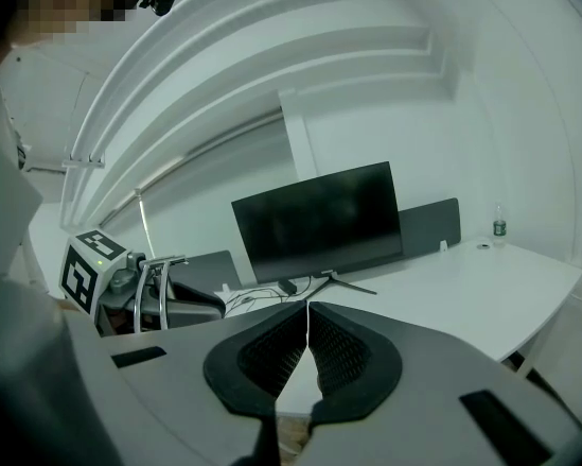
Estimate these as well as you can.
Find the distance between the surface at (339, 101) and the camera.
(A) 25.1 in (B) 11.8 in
(A)
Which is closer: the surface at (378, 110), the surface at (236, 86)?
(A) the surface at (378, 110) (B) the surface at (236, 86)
(A)
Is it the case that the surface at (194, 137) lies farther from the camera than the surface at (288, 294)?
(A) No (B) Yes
(B)
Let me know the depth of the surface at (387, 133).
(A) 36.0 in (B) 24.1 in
(B)
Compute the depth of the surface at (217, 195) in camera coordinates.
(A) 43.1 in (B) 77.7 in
(A)
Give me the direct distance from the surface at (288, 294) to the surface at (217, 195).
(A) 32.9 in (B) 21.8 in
(A)
